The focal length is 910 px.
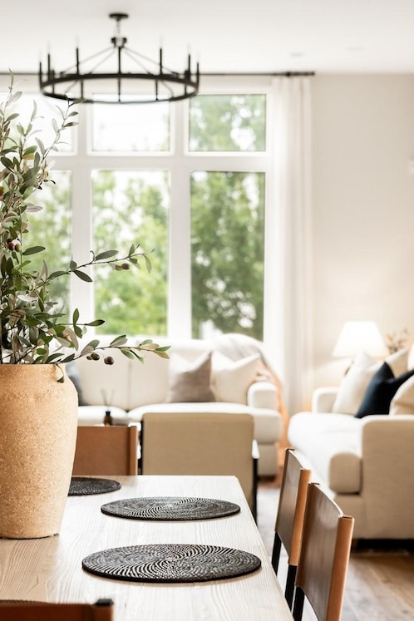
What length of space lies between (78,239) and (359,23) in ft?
9.68

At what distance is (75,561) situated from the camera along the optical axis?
5.35ft

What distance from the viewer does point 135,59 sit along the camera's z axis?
21.6ft

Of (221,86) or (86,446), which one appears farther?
(221,86)

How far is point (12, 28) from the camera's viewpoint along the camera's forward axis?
622 cm

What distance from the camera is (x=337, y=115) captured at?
756 cm

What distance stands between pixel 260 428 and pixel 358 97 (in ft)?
9.56

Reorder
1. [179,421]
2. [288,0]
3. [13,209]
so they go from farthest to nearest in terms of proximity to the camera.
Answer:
[288,0] > [179,421] > [13,209]

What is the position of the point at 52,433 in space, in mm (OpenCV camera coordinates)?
(-308, 246, 1811)

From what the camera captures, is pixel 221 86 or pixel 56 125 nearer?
pixel 56 125

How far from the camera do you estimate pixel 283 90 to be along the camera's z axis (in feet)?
24.6

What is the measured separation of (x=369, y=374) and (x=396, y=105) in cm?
250

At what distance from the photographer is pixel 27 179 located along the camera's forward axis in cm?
178

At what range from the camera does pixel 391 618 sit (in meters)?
3.72

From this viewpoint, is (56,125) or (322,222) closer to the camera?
(56,125)

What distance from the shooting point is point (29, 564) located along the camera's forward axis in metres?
1.61

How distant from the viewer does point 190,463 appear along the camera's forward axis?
380 cm

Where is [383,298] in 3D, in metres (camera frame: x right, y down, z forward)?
(1.46, -0.10, 7.53)

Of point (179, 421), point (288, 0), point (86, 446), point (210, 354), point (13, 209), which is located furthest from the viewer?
point (210, 354)

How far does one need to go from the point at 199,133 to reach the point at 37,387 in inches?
243

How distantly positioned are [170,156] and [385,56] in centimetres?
194

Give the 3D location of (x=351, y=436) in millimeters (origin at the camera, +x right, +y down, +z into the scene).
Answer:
(840, 731, 5302)

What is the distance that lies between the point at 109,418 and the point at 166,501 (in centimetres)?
295
